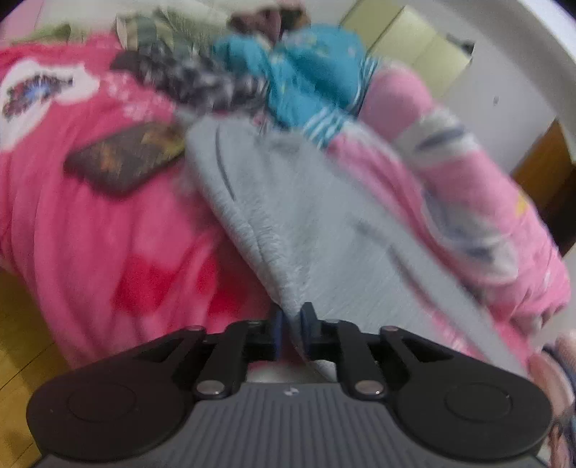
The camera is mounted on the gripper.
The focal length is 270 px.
Assess if the checked cloth located at column 194, row 79 is at a larger distance from the camera than the long grey fleece garment located at column 310, row 230. Write 1 for yes and 0 for no. Answer: 1
From the long grey fleece garment located at column 310, row 230, how far is the surface at column 243, row 334, in millimeters? Answer in a sentence. Answer: It's about 210 millimetres.
How far apart, point to point, are the dark flat booklet located at column 122, row 158 and the pink flowered blanket located at column 108, row 230, in millimeters? Tell me briefly. Answer: About 82 millimetres apart.
Do you think the dark flat booklet located at column 122, row 158 or the pink flowered blanket located at column 108, row 230 is closer to the camera? Answer in a sentence. Answer: Pretty sure it's the pink flowered blanket.
Guess how far the surface at column 183, row 200 is from the lens. (Unit: millimeters) Answer in a sentence. Answer: I'd say 213 millimetres.
Along the camera's viewing axis, how much farther is the surface at column 112, row 71 than the surface at column 190, row 362, in millimeters? Tell me briefly. Answer: Roughly 241 millimetres.
What's the camera's distance to the surface at column 327, row 100, in millimeters? Answer in a sentence. Answer: It's 757 millimetres away.
